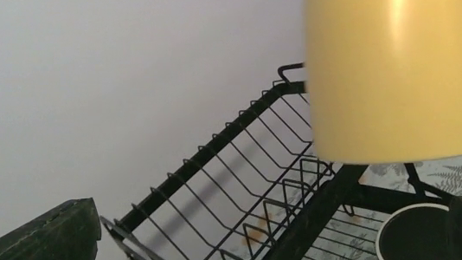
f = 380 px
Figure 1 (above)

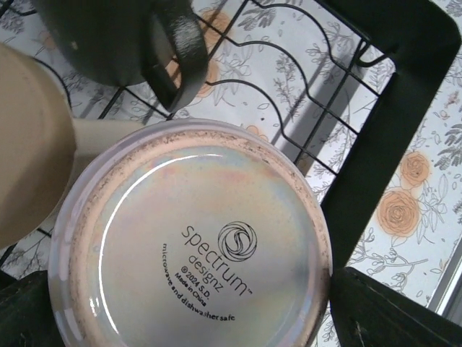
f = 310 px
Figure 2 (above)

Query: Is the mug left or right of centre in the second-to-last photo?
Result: right
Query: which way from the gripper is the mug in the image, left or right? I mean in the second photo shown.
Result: left
